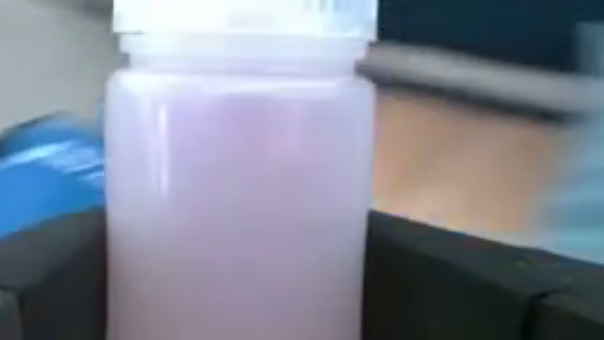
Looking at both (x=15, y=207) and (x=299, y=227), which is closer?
(x=299, y=227)

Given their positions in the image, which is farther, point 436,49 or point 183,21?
point 436,49

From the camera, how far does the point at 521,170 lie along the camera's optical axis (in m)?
0.406

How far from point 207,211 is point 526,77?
0.353m

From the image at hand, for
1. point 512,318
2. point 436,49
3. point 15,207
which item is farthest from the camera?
point 436,49

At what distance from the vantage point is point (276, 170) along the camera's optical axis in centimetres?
8.7

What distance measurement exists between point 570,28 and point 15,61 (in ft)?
6.586

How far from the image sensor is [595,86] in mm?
399

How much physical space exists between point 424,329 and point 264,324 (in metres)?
0.018

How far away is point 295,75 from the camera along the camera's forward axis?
3.48 inches

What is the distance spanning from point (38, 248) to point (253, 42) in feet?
0.108

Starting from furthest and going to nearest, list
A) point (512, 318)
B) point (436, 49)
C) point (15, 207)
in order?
point (436, 49) → point (15, 207) → point (512, 318)

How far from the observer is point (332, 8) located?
0.288 ft

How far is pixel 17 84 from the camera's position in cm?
201.1

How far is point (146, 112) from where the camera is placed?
87 millimetres

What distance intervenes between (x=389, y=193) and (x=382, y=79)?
0.094m

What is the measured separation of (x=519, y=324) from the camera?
70 millimetres

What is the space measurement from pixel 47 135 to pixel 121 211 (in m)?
0.259

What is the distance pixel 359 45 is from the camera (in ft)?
0.305

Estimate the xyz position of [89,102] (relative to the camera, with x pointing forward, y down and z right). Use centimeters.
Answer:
(189.3, -17.4, -55.5)

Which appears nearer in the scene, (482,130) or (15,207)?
(15,207)

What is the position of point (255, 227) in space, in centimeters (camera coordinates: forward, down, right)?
(8.8, 0.7, -0.6)

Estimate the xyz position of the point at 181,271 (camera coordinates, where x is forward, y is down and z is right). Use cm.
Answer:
(8.9, 1.2, -1.4)
